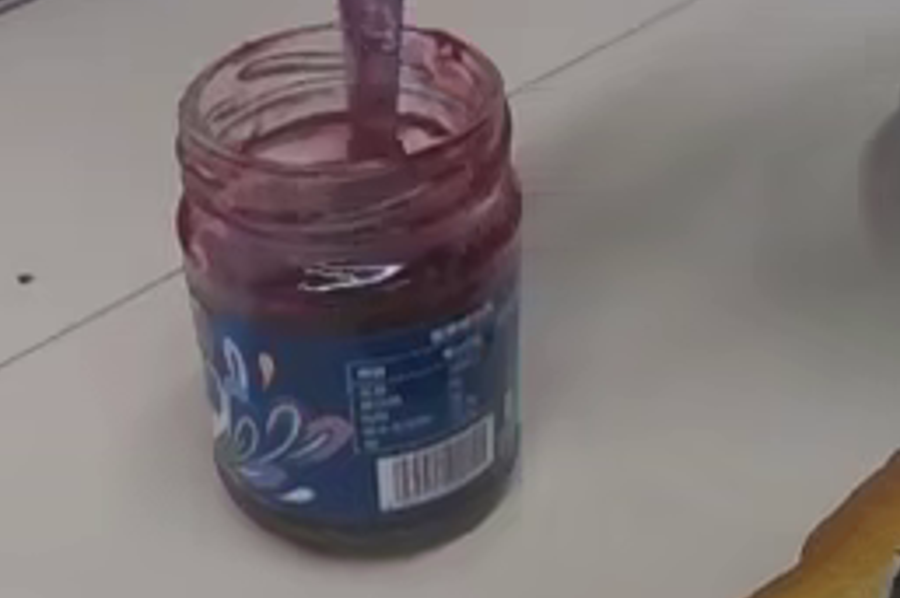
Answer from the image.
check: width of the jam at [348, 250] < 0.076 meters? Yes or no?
Yes.
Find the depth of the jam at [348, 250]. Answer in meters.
0.22 meters.
